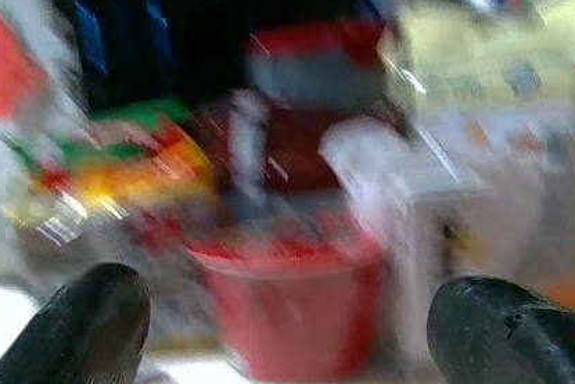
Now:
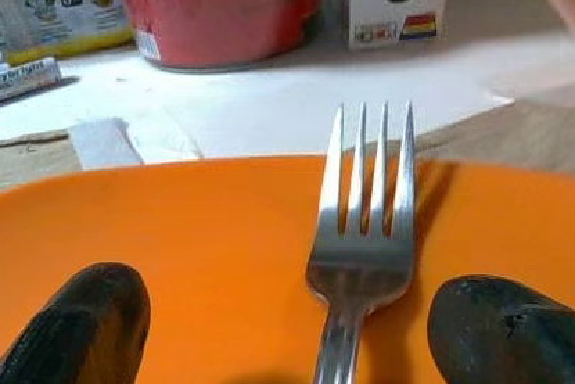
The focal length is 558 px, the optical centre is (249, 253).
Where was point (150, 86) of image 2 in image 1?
out of view
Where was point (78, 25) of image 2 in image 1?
[176, 330]
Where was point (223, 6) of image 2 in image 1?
[302, 340]
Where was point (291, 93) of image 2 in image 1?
out of view
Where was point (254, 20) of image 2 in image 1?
[325, 349]
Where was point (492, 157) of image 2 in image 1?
out of view
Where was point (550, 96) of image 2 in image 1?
out of view
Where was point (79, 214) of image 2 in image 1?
out of view
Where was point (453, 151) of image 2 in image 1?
out of view
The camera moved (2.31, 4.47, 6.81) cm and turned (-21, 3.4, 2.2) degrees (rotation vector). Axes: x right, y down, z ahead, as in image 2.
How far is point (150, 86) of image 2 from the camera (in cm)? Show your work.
Match in image 1: out of view, so can't triangulate
Depth by eye: about 28.0 cm
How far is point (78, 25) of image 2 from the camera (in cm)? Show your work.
Match in image 1: (176, 330)
Lens distortion: small
Without the rotation = (176, 330) rotated by (21, -3.4, -2.2) degrees = (139, 126)
Parallax in y = 126 - 25 = 101 px
Pixels from centre = 126 - 253 = -127 px
Depth = (focal length * move down - pixels from centre * move ahead) / parallax = (558 * 4.47 - (-127) * 6.81) / 101 = (2494.26 - (-864.87)) / 101 = 3359.13 / 101 = 33.3 cm
